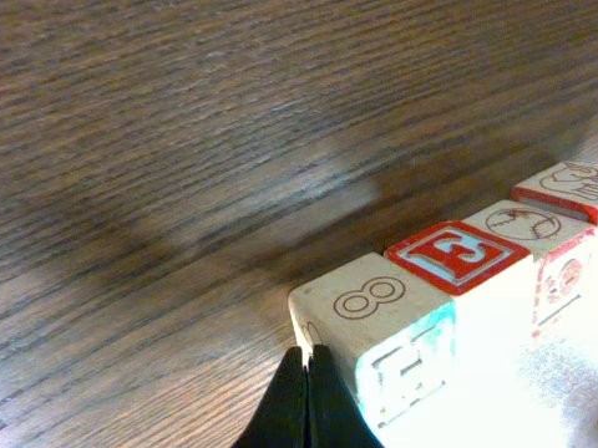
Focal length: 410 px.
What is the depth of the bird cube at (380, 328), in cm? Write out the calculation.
True size ≈ 3.9 cm
Edge pixels: (331, 273), (434, 389)
Size in pixels = √((434 - 331)² + (389 - 273)²) = 155 px
Depth = focal length × true size / size in pixels = 410 × 3.9 / 155 = 10.3 cm
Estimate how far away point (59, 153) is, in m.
0.075
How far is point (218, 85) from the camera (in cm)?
8.6
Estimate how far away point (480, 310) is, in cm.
10.0
